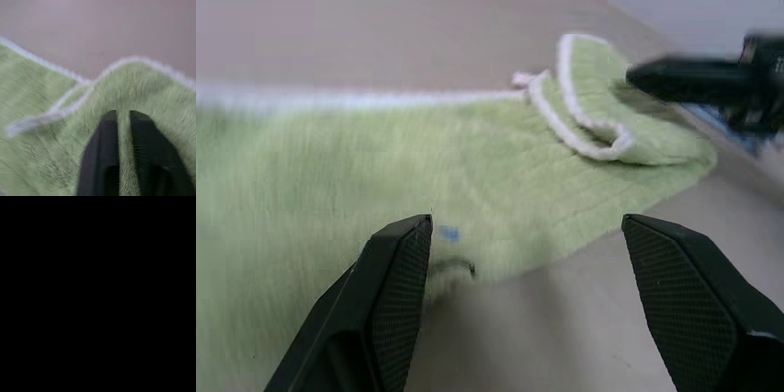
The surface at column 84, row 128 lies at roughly 11 cm from the camera.
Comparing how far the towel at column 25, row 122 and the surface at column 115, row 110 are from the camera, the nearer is the surface at column 115, row 110.
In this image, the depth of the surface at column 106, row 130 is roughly 7 cm.
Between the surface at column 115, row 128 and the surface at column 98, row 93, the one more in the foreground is the surface at column 115, row 128.
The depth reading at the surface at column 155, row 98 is 11 cm.
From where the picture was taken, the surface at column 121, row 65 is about 13 cm away.
